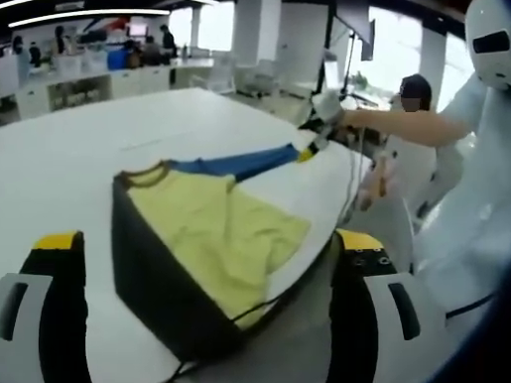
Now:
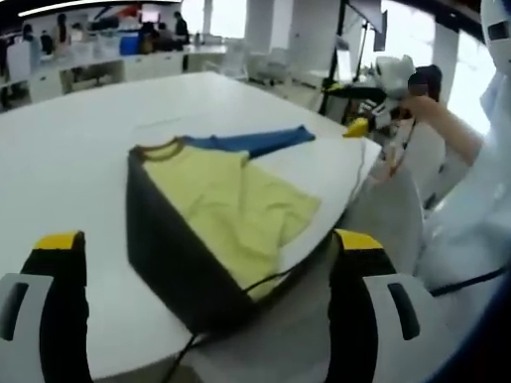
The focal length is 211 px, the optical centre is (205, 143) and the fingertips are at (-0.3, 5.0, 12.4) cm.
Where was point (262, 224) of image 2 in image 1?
[249, 252]
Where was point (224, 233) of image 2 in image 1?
[210, 263]
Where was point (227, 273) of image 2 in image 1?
[214, 304]
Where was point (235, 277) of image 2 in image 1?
[222, 307]
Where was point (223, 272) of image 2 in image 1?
[210, 303]
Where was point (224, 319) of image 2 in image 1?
[212, 349]
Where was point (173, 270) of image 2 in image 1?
[159, 300]
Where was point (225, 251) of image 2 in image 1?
[211, 281]
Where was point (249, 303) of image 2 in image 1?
[237, 332]
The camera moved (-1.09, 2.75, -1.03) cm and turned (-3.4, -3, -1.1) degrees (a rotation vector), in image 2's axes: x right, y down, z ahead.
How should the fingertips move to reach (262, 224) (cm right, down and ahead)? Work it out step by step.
Same point in image 1: (249, 252)
Lens distortion: too large to triangulate
Estimated depth ≈ 33.8 cm
Right of the camera ≈ 9.9 cm
Down from the camera ≈ 14.0 cm
Offset = (right, down, depth) - fingertips = (9.9, 14.0, 33.8) - (-0.3, 5.0, 12.4) = (10.2, 9.0, 21.4) cm
Between the fingers? no
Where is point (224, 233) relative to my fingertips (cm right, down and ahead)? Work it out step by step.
Same point in image 1: (210, 263)
Lens distortion: too large to triangulate
Estimated depth ≈ 32.1 cm
Right of the camera ≈ 3.1 cm
Down from the camera ≈ 14.6 cm
Offset = (right, down, depth) - fingertips = (3.1, 14.6, 32.1) - (-0.3, 5.0, 12.4) = (3.4, 9.6, 19.7) cm
Between the fingers? no
